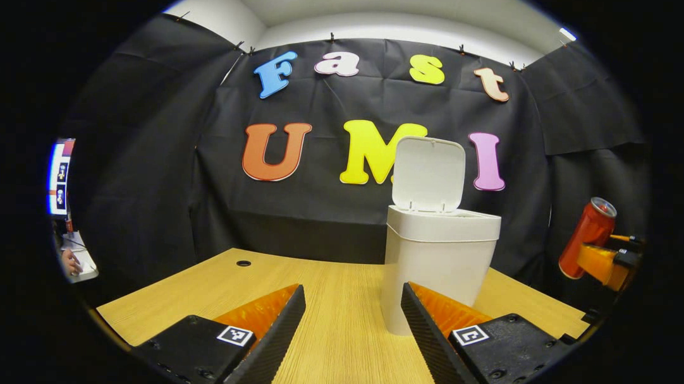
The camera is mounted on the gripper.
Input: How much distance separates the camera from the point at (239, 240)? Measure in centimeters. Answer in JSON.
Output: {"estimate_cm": 72.7}
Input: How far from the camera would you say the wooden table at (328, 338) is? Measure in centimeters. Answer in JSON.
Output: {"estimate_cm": 24.3}
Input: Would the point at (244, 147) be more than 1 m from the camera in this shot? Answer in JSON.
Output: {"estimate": false}
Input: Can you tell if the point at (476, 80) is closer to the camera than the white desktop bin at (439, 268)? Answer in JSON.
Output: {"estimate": false}
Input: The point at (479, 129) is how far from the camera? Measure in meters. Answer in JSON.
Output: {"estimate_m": 0.681}
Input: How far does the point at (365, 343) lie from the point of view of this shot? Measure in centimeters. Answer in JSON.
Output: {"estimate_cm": 23.2}
